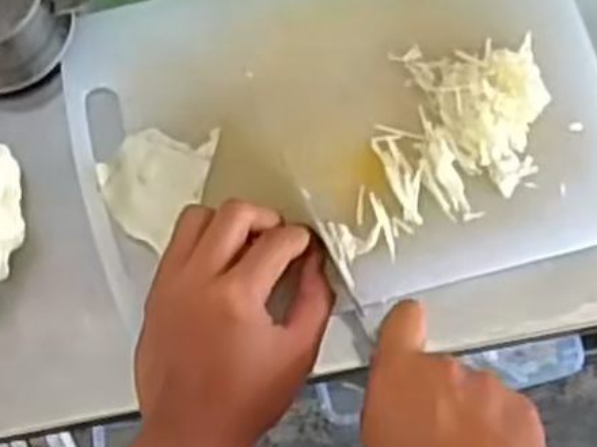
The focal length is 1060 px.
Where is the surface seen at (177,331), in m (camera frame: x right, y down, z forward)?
(-0.063, 0.056, 0.542)

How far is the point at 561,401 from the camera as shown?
136.5cm

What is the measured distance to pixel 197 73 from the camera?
609mm

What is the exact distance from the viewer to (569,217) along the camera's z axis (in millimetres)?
609

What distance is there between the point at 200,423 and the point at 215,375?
0.080 feet

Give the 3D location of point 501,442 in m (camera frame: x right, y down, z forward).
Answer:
(0.093, 0.101, 0.491)

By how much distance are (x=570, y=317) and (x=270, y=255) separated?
176 millimetres

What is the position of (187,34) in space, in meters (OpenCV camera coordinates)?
(-0.065, -0.109, 0.611)

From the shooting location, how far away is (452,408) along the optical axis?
50.3cm

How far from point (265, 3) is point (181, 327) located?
19.9 centimetres

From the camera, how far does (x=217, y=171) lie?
1.967ft

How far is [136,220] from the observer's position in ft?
1.965

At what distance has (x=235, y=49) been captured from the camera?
60.6 cm

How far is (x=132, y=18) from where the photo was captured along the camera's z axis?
2.025 feet

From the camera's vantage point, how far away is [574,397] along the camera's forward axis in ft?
4.498

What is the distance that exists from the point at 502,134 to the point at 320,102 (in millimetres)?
104
